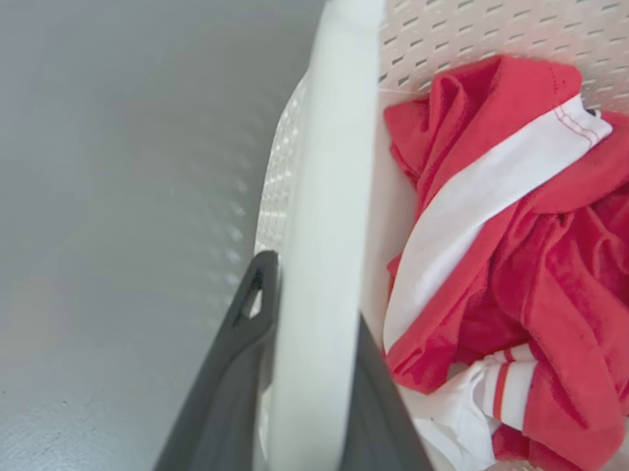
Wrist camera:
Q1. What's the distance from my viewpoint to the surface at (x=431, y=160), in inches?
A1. 7.3

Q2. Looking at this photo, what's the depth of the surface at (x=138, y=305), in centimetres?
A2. 19.1

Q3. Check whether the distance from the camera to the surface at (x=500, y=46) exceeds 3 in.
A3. Yes

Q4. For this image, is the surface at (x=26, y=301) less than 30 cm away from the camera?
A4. Yes

